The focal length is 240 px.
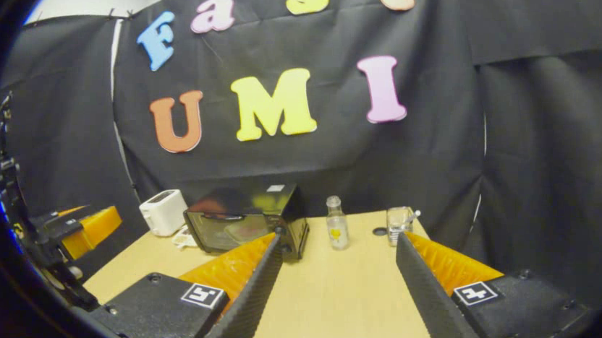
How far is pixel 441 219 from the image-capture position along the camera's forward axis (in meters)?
0.968

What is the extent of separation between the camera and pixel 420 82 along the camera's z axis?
2.700 feet

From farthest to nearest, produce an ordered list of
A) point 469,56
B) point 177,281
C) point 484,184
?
point 484,184
point 469,56
point 177,281

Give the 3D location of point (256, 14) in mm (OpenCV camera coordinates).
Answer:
(-242, -796, 841)

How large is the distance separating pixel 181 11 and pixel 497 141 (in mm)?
1664

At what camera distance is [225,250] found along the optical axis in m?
0.711

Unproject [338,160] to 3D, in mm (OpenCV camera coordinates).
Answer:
(159, -39, 971)

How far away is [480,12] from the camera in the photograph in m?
0.530

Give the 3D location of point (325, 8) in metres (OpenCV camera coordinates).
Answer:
(0.078, -0.807, 0.796)

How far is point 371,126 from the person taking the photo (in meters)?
0.907

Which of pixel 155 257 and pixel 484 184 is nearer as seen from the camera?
pixel 155 257

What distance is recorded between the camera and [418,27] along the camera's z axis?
2.377ft

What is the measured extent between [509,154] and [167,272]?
1.388m

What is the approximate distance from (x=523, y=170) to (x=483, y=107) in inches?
15.03

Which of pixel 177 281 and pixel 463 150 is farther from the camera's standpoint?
pixel 463 150

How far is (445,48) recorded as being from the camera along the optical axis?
0.744m

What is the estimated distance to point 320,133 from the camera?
3.138 feet

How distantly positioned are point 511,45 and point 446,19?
1.251 ft

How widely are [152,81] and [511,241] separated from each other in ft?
6.122

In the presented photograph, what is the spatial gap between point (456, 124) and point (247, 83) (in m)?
0.950

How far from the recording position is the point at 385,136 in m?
0.909

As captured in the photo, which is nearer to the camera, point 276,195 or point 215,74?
point 276,195

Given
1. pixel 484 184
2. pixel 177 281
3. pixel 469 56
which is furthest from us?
pixel 484 184
